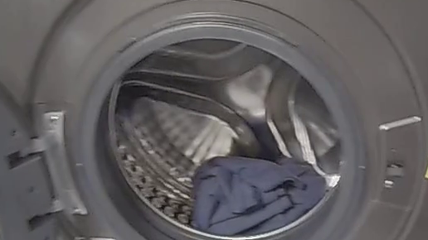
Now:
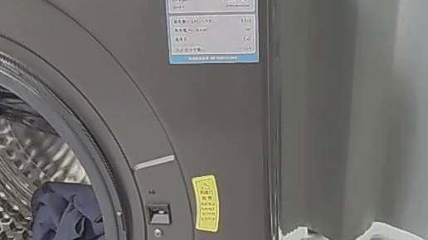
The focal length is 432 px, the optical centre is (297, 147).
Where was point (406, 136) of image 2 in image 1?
out of view
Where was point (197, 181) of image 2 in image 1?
out of view
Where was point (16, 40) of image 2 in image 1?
[291, 15]
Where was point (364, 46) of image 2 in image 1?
out of view
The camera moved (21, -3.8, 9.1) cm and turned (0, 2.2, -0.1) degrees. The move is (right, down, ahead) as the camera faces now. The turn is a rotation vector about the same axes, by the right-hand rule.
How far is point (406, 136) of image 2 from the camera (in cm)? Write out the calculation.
In image 1: out of view, so can't triangulate
Depth ≈ 102.0 cm
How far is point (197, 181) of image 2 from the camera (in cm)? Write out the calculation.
In image 1: out of view, so can't triangulate
Depth ≈ 35.3 cm
